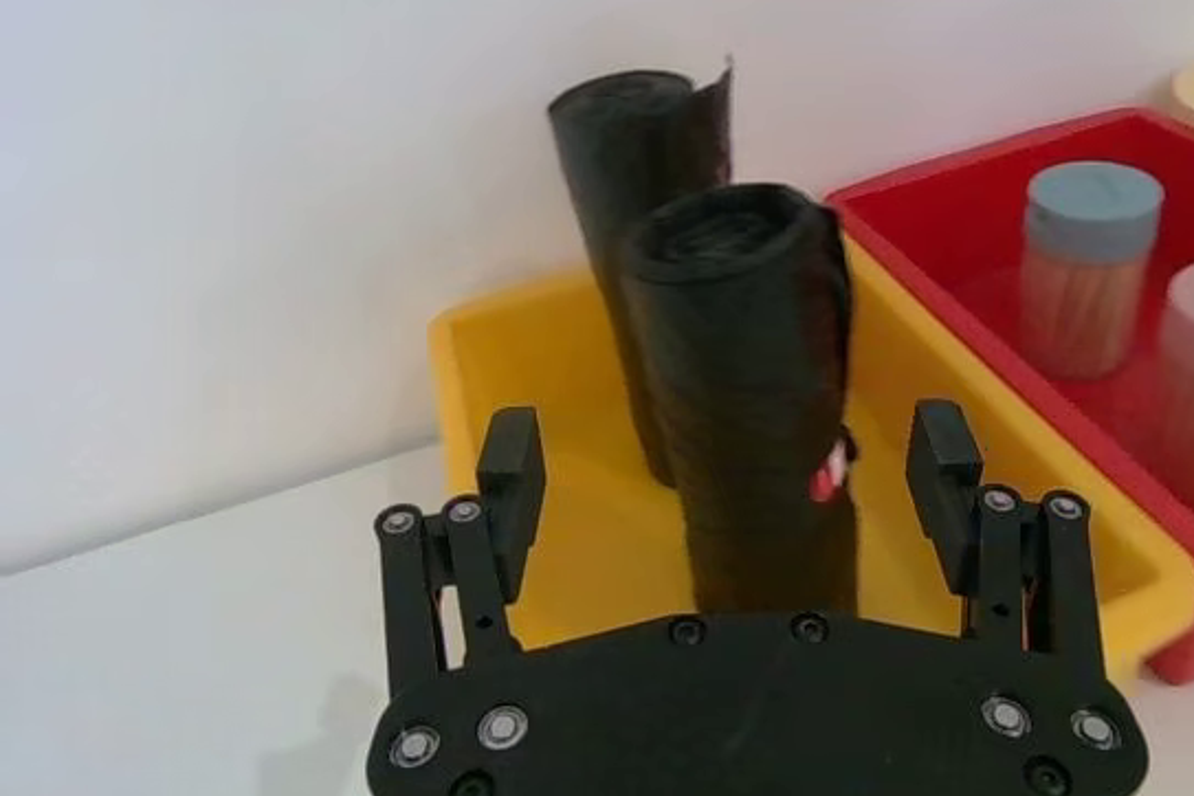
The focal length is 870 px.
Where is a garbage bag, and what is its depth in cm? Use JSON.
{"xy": [735, 269], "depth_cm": 17.6}
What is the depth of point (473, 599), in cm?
13.4
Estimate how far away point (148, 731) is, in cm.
28.3
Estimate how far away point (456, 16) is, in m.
0.324
